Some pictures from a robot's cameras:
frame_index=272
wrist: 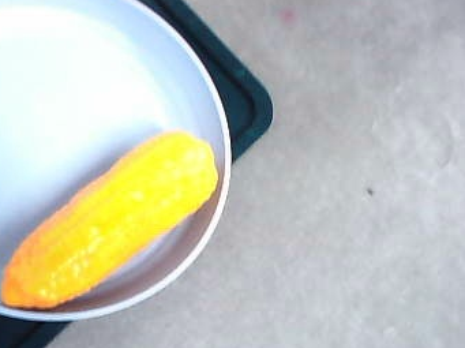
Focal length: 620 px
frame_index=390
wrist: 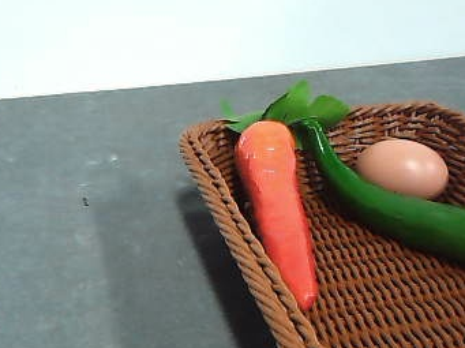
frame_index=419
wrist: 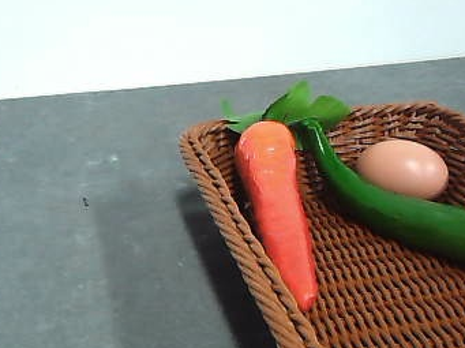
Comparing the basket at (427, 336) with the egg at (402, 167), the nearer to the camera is the basket.
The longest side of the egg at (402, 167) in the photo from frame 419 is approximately 5.7 cm.
